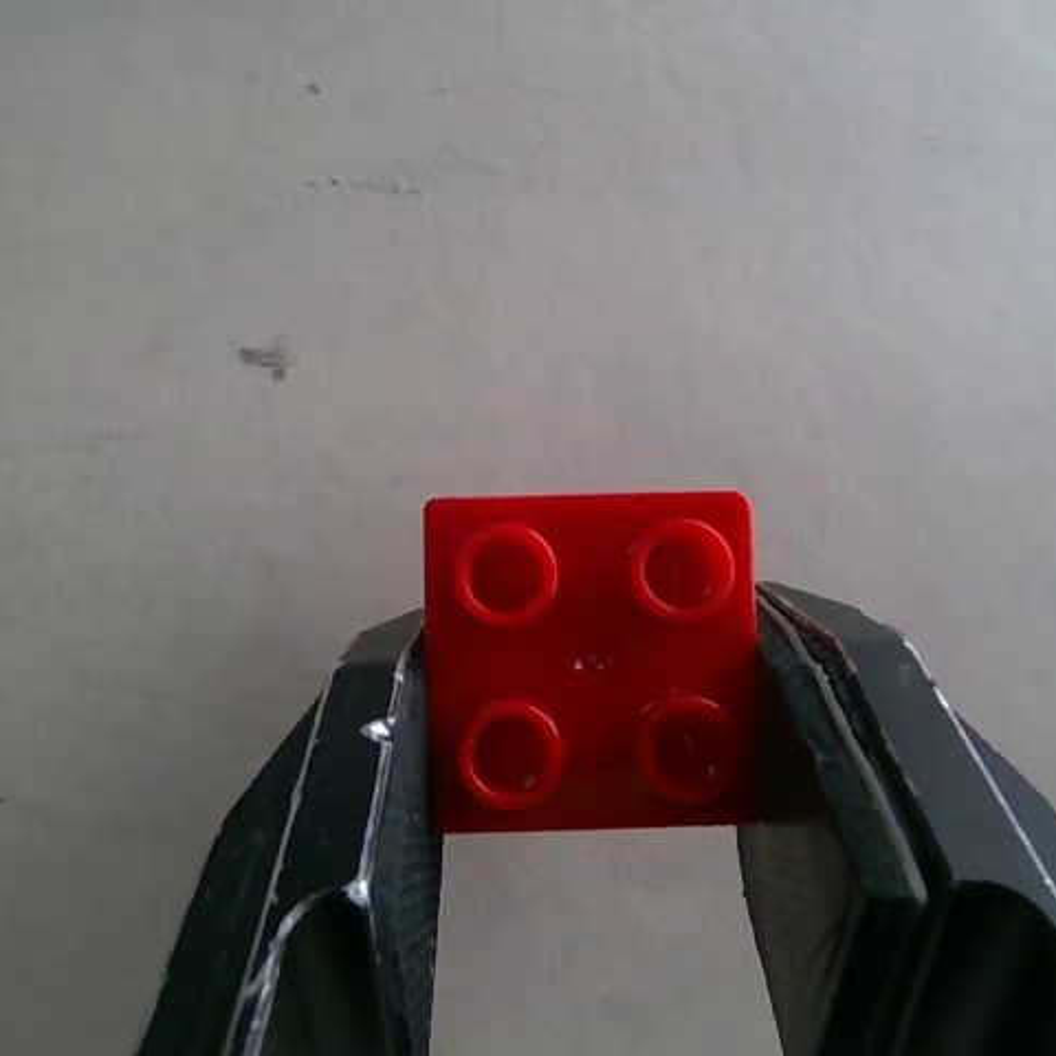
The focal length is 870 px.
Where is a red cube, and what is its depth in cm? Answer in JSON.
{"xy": [590, 658], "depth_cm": 7.9}
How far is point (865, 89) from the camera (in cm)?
16.7
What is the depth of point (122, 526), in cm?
13.1
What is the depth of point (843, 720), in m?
0.07
